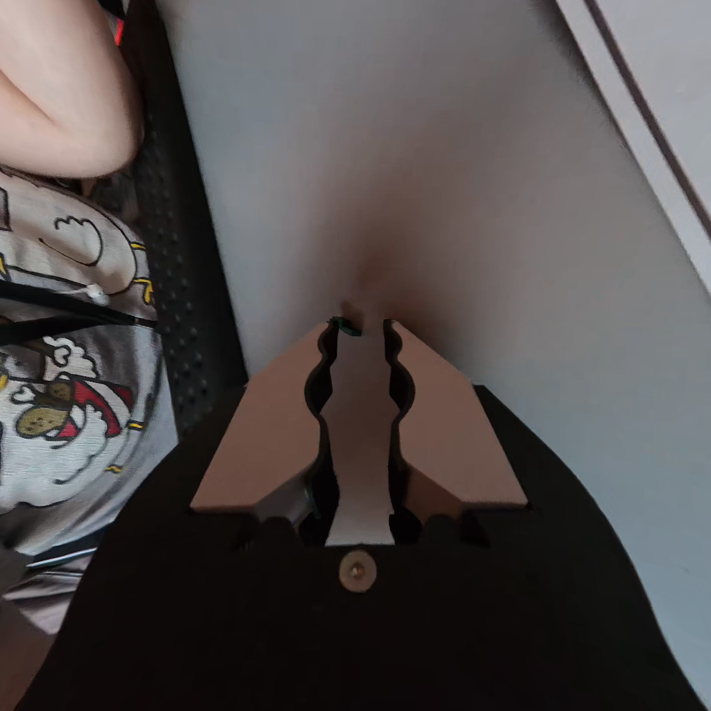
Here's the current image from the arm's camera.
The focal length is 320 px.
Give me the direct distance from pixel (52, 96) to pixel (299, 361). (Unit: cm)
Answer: 32.2 cm.
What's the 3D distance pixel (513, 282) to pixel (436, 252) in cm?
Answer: 3.6 cm.
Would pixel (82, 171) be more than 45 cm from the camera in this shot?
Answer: Nope.
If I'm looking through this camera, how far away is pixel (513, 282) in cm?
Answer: 12.0 cm.
